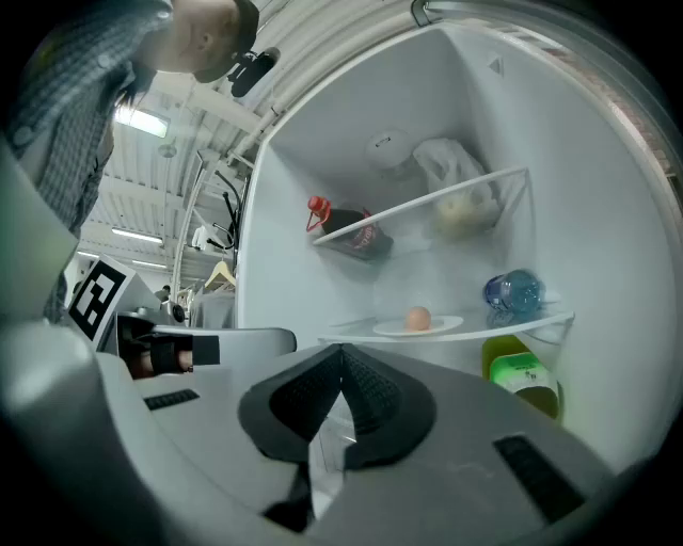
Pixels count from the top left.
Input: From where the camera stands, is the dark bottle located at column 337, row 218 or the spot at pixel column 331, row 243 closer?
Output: the dark bottle located at column 337, row 218
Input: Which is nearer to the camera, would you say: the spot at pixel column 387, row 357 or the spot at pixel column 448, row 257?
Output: the spot at pixel column 387, row 357
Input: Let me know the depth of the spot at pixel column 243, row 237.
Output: 24.8 cm
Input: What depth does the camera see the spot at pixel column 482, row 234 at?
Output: 35.3 cm
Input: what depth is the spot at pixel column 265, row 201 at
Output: 27.9 cm
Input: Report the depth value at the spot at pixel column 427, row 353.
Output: 41.4 cm
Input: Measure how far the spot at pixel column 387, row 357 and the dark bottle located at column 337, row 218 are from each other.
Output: 28.8 cm
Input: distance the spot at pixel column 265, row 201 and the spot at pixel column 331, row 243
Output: 17.2 cm
